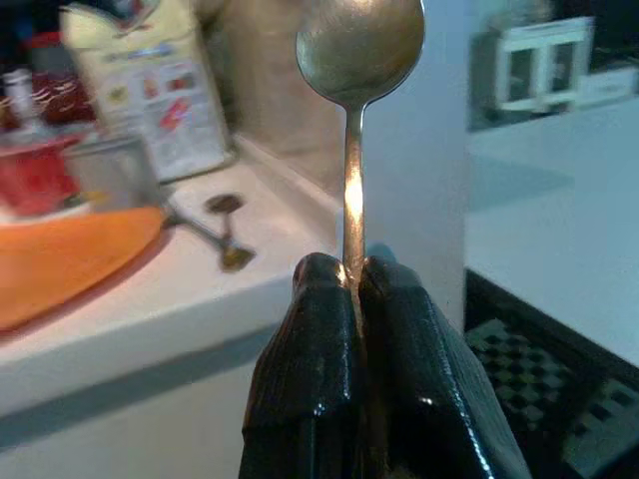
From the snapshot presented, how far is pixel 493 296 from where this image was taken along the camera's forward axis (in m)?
0.338

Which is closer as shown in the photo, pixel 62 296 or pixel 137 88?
pixel 62 296

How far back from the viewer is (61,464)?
27.1 centimetres

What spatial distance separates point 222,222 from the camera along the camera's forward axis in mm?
358

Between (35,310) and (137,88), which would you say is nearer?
(35,310)

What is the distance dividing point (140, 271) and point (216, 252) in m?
0.056

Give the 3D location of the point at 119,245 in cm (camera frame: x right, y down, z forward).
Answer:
(-16.2, 0.5, 32.8)

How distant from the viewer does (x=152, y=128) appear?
0.487 meters

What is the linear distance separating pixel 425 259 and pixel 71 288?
0.256m

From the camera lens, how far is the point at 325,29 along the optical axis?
11.9cm

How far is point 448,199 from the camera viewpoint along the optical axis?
0.967 ft

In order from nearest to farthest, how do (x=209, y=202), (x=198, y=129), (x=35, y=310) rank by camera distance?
(x=35, y=310), (x=209, y=202), (x=198, y=129)

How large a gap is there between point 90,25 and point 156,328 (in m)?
0.372

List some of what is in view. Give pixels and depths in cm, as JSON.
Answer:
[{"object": "metal spoon", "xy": [357, 60], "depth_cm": 11.8}]

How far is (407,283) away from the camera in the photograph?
77mm

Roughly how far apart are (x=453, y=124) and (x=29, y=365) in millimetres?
297

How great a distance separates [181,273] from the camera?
0.954 feet

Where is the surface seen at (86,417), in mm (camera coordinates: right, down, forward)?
(-152, 116, 263)
